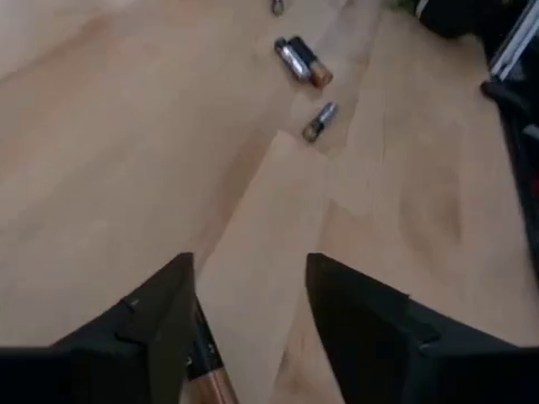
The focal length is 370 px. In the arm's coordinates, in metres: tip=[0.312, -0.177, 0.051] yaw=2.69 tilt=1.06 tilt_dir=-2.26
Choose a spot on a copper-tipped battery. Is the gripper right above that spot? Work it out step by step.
Copper-tipped battery: pixel (206, 376)
Going straight down, the gripper lands at: (200, 316)
Gap right in the picture ≈ 0.002 m
Gap up in the picture ≈ -0.022 m
Picture right, in the arm's axes = (cos(yaw), sin(yaw)) = (cos(2.69), sin(2.69)) = (-0.900, 0.436)
Picture up, in the arm's axes = (-sin(yaw), cos(yaw)) = (-0.436, -0.900)
Move = gap right × picture right + gap up × picture up = 0.002 × (-0.900, 0.436) + (-0.022) × (-0.436, -0.900) = (0.008, 0.021) m
Target = tip + move = (0.312, -0.177) + (0.008, 0.021) = (0.320, -0.156) m
Length of the move = √(0.008² + 0.021²) = 0.022 m
Lined up (within 0.02 m)? 0.022 ≥ 0.02, so no
